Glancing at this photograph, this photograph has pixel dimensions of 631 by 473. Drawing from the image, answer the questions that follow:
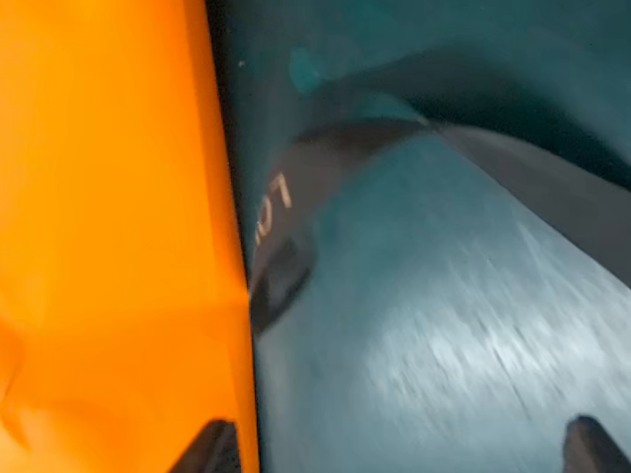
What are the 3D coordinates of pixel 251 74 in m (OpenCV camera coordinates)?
(-0.021, -0.053, 0.207)

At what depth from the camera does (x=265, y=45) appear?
200 mm

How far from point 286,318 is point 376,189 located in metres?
0.07

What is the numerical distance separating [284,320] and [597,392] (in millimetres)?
113

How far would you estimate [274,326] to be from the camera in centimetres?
24.4

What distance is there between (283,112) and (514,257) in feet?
0.29

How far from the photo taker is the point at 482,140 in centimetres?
16.9

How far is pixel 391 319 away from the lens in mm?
212

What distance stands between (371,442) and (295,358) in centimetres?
4.0

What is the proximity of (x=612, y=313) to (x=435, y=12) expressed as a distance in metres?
0.10

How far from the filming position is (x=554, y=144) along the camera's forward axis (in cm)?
15.8

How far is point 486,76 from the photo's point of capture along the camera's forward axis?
0.16 metres

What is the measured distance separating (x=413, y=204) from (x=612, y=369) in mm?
73

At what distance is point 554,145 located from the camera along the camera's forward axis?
6.22 inches

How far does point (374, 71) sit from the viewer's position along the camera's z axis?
7.13 inches

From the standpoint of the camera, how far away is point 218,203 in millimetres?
223

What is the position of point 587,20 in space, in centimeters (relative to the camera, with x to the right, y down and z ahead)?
(7.1, -5.2, 14.2)

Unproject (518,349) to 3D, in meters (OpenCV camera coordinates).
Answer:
(0.064, 0.032, 0.188)
